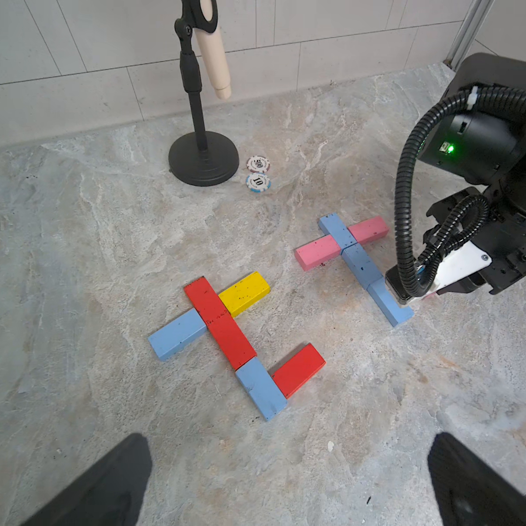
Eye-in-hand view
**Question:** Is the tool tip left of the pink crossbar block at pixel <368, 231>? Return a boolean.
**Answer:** true

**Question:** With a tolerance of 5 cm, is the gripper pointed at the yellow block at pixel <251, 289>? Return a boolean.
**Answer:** false

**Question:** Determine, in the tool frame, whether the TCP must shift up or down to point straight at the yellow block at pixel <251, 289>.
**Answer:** down

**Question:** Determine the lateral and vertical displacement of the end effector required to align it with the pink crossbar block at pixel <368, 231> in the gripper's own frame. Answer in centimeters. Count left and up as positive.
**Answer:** [-11.8, -5.8]

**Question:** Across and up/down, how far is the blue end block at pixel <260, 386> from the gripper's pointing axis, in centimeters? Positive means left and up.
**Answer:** [3.3, -15.8]

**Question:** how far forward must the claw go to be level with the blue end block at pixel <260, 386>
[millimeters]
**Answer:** 172

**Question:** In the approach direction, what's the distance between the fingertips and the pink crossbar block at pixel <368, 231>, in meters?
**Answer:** 0.362

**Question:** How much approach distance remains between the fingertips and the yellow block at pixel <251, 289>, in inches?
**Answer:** 10.4

